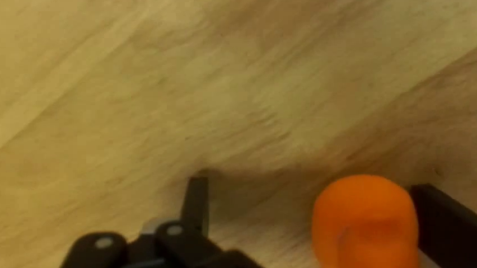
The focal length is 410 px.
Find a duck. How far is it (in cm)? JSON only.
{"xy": [363, 222], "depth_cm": 13.5}
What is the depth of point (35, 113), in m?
0.171
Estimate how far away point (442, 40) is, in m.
0.140
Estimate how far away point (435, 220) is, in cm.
13.9
